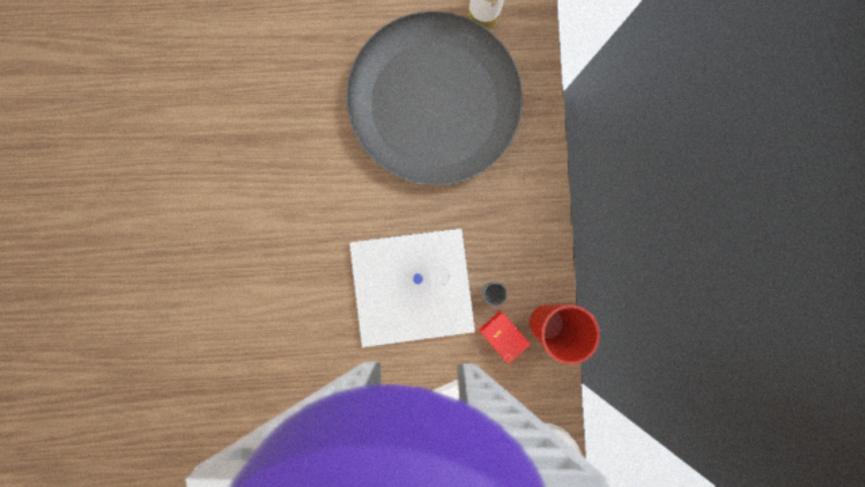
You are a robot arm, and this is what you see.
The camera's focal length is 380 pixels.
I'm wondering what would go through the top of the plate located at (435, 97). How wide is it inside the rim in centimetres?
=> 23.7
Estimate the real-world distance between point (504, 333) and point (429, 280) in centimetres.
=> 12.4
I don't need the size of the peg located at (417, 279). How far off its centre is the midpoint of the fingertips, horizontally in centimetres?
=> 1.8
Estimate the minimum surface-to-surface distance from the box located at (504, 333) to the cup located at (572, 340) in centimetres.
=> 1.2
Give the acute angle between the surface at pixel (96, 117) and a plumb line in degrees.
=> 90
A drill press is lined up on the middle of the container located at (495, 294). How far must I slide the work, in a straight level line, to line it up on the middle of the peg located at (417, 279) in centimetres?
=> 10.5
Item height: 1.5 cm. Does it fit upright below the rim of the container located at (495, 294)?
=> yep
